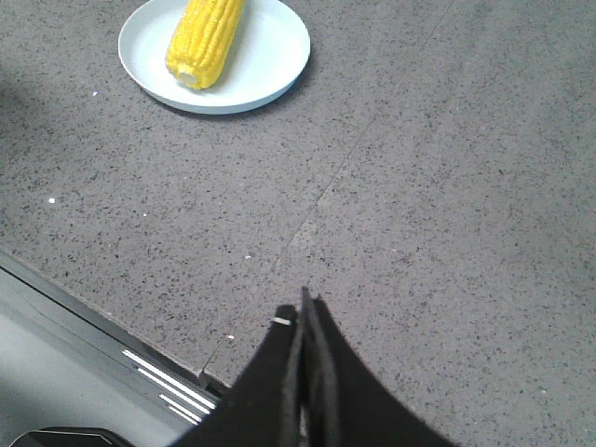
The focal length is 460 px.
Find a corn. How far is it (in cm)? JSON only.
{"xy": [206, 30], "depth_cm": 41.4}
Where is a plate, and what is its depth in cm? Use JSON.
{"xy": [270, 50], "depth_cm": 47.3}
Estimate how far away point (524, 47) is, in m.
0.51
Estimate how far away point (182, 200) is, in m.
0.37
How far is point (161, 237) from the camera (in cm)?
34.8
